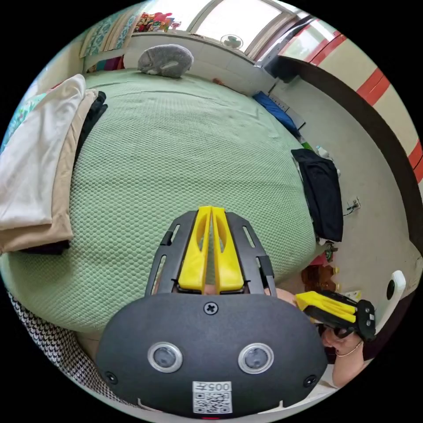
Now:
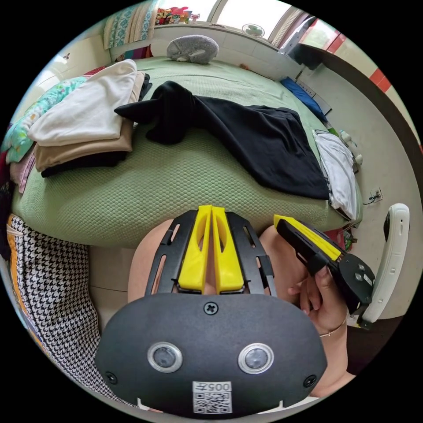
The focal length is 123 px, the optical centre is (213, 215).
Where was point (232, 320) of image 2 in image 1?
on the gripper
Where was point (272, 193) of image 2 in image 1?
hidden
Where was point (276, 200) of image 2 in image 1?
hidden
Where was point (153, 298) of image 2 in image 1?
on the gripper
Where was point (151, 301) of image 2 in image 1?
on the gripper
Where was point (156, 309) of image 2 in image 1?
on the gripper
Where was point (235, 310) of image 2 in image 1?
on the gripper
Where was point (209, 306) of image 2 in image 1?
on the gripper
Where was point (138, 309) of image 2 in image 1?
on the gripper
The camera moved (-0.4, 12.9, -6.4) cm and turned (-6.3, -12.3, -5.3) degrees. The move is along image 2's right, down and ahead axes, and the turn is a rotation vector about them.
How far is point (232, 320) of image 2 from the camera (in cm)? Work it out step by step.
In image 1: it moves with the camera, so can't triangulate
Estimated depth ≈ 4.2 cm
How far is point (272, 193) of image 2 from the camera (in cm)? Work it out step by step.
In image 1: hidden, so can't triangulate
Estimated depth ≈ 23.9 cm
